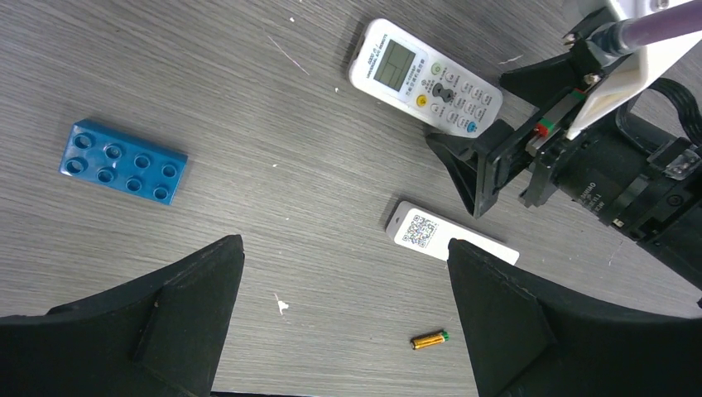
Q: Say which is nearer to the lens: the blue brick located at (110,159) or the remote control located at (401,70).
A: the blue brick
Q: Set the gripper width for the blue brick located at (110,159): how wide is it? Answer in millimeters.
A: 35 millimeters
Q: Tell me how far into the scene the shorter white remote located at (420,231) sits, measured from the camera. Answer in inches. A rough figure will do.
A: 12 inches
